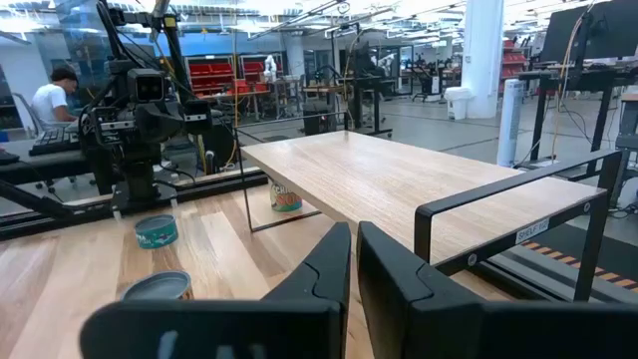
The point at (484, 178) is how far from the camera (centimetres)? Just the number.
30.0

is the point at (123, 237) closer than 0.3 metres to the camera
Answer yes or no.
No

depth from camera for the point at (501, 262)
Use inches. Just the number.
15.9

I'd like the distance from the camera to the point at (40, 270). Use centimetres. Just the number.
46.9

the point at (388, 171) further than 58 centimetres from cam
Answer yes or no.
No

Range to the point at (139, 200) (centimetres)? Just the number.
65.1

